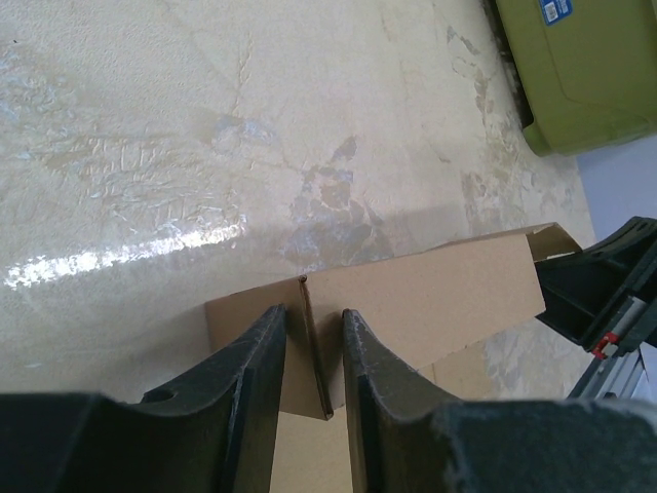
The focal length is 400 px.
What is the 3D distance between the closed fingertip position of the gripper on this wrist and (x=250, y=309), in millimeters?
36

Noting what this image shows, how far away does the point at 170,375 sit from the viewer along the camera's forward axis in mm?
193

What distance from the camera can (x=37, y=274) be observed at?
6.50 inches

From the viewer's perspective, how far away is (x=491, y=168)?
450 millimetres

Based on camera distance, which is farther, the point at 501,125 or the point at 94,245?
the point at 501,125

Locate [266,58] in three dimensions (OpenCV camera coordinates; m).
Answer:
(-0.045, -0.126, 0.263)

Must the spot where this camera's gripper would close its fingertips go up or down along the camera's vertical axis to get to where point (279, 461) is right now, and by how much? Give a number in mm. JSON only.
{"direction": "down", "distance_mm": 94}

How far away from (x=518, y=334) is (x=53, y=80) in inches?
17.62

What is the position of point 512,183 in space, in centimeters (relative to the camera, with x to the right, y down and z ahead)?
(21.5, -8.0, 48.2)

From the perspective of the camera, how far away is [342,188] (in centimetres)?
29.0

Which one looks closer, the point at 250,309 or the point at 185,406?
the point at 185,406

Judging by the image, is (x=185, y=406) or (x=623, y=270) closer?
(x=185, y=406)

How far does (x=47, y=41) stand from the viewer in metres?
0.180

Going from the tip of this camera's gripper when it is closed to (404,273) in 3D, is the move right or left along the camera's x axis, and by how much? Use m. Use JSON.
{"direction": "right", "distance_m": 0.039}

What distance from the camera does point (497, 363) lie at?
1.293 ft

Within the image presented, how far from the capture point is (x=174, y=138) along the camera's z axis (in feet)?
0.699

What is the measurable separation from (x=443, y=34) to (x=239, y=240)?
0.346 m

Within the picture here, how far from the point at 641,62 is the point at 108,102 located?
19.50 inches

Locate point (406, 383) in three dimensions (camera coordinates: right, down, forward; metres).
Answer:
(0.014, 0.027, 0.080)

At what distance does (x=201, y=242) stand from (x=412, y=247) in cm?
18.0

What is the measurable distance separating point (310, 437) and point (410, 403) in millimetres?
193

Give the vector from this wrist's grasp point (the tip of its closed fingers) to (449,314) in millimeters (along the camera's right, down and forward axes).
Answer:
(61, 6, 38)

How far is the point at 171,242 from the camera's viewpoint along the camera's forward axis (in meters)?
0.204

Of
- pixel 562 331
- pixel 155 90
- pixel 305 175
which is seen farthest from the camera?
pixel 562 331

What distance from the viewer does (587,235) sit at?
639 millimetres

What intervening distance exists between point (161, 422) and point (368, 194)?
0.276 m

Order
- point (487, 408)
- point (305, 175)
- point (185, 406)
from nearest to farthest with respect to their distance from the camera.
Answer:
point (487, 408)
point (185, 406)
point (305, 175)
